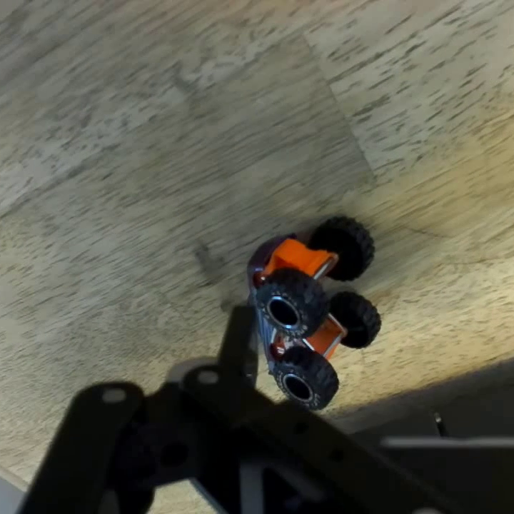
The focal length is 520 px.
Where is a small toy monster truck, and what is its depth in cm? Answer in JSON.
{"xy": [308, 322], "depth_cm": 19.7}
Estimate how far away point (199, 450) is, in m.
0.115
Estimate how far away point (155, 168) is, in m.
0.211
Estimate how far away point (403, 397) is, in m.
0.288
